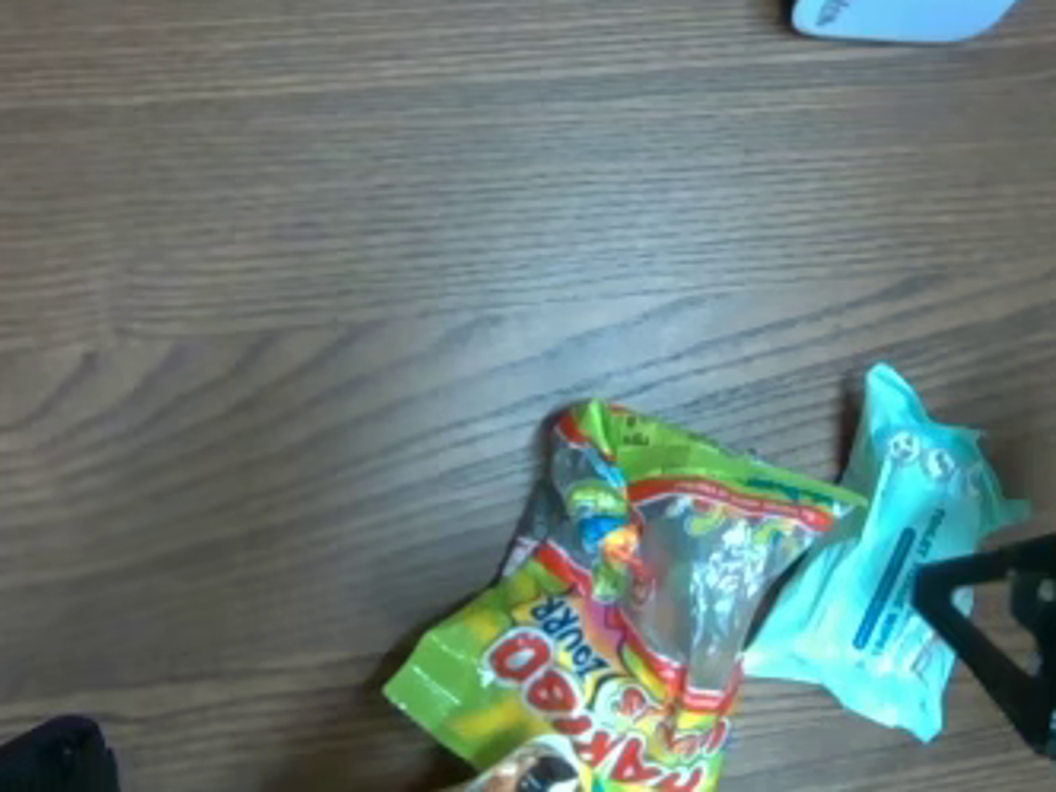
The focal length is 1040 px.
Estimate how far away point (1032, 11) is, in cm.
45.8
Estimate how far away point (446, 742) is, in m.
0.362
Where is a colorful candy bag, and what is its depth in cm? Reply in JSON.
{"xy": [590, 650], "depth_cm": 36.7}
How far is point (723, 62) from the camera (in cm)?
42.8
